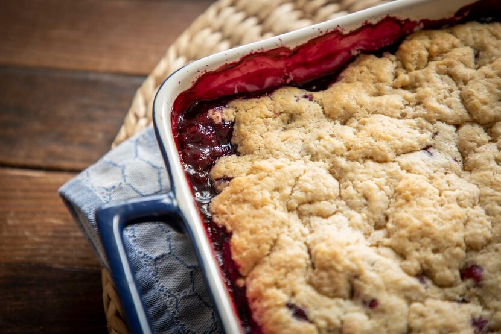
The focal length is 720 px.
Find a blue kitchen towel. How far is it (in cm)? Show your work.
Location: (146, 240)
Edge pixels: (104, 155), (197, 333)
Apparent size = √((197 − 104)² + (333 − 155)²) = 201 px
Physical size ≈ 14.9 cm
Distance = focal length × physical size ÷ apparent size = 720 × 14.9 ÷ 201 = 53.4 cm
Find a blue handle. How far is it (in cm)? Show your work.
Location: (118, 250)
Edge pixels: (130, 330), (139, 198)
Apparent size = √((139 − 130)² + (330 − 198)²) = 132 px
Physical size ≈ 8.1 cm
Distance = focal length × physical size ÷ apparent size = 720 × 8.1 ÷ 132 = 44.2 cm
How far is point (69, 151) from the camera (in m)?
0.656
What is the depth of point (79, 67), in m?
0.705
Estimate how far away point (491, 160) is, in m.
0.469
